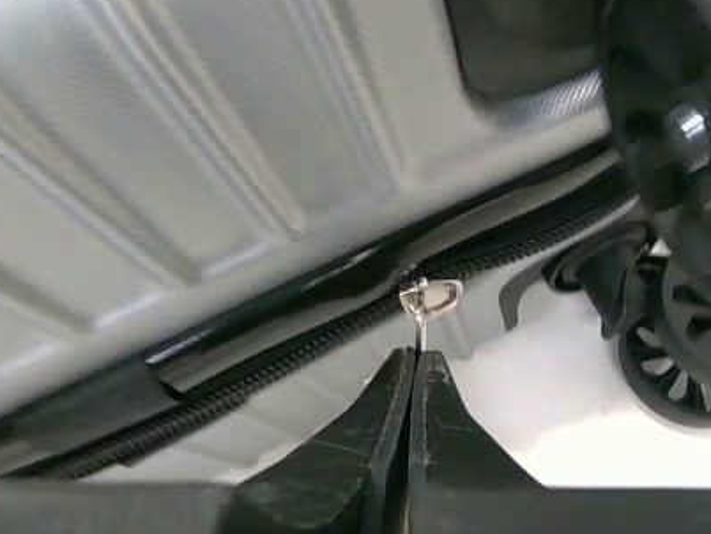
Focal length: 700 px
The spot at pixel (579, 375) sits 25.1 centimeters from the camera.
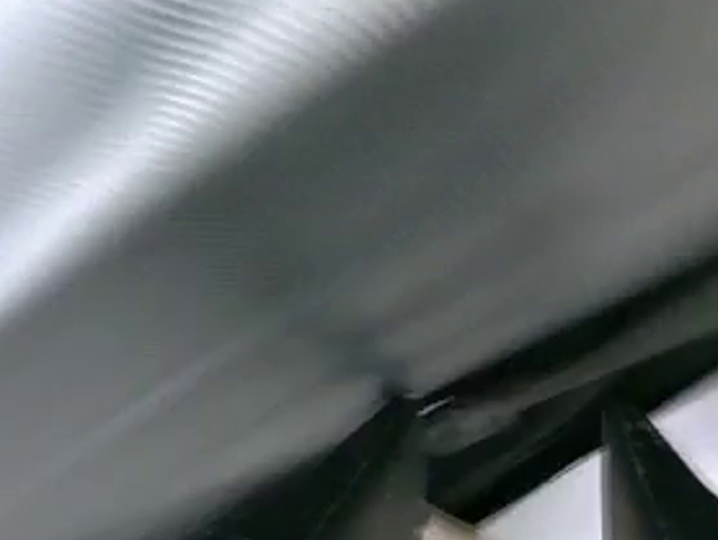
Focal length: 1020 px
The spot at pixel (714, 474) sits 26.9 centimeters from the camera.
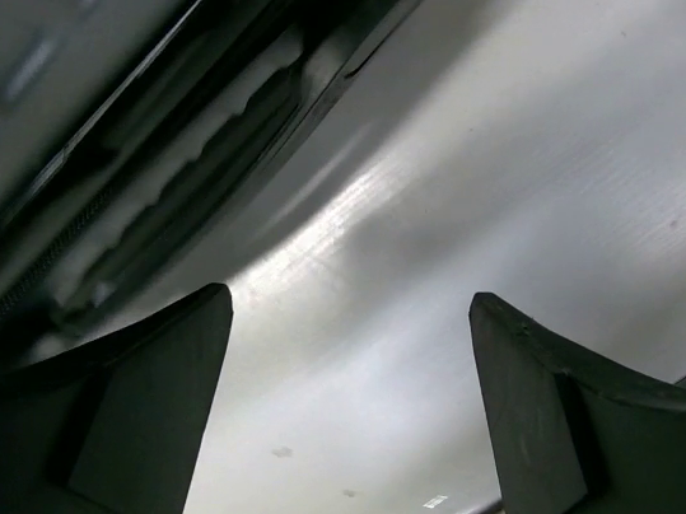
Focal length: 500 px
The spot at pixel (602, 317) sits 22.5 centimeters from the camera.
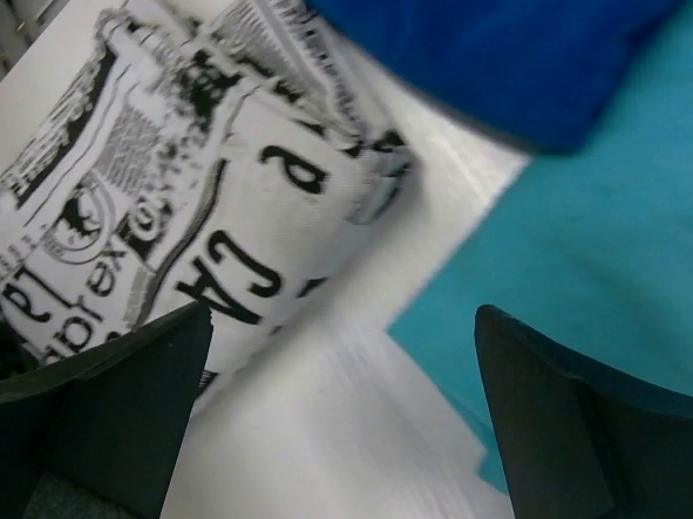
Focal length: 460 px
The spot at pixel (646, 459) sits 5.9 centimeters from the camera.
